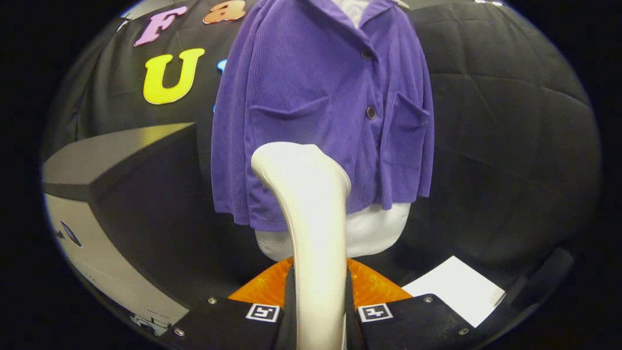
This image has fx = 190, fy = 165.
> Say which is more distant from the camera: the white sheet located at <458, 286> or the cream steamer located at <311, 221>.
The white sheet
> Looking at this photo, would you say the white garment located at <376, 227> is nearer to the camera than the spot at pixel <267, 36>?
No
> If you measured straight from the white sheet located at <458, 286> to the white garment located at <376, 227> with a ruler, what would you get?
19.0 inches
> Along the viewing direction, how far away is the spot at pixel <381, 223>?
14.4 inches
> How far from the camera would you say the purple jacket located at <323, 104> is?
11.0 inches
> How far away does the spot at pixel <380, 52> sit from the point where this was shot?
10.4 inches
